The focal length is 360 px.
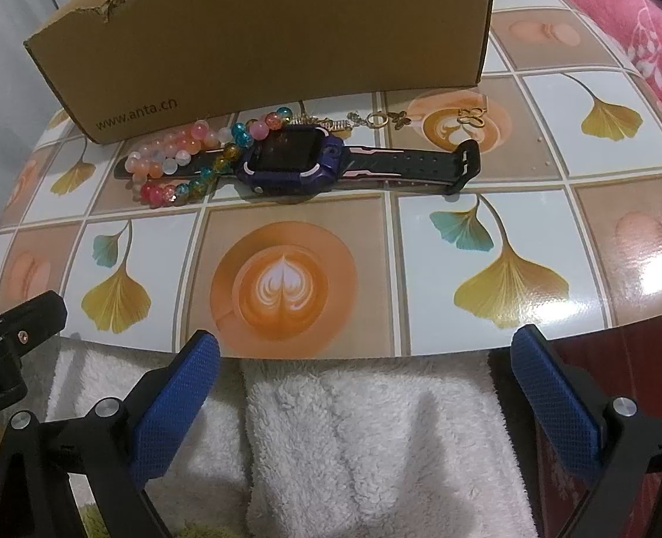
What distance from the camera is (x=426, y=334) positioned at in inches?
5.45

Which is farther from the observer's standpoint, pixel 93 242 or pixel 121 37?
pixel 93 242

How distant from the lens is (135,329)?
0.524 feet

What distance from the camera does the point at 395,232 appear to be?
0.529 ft

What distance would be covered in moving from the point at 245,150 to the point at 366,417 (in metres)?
0.144

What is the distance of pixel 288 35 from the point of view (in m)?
0.169

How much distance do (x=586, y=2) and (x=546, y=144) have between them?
29.8 centimetres

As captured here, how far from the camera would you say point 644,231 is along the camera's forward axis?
0.133 m

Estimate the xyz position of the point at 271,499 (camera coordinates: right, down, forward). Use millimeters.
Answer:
(-31, 111, 146)

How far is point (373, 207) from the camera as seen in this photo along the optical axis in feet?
0.556

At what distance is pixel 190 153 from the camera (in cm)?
19.8

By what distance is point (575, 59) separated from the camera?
188 millimetres

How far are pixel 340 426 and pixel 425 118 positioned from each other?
0.560 ft

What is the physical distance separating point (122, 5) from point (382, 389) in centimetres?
23.9

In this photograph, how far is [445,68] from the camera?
18.9cm

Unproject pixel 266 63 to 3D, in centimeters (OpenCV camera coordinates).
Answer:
(-4.1, -12.1, 18.7)

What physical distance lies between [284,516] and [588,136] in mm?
264

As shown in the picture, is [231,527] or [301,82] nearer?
[231,527]

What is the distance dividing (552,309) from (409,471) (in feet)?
0.303

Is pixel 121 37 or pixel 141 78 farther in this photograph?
pixel 141 78

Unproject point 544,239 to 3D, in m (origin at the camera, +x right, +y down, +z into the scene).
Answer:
(0.100, -0.012, 0.147)
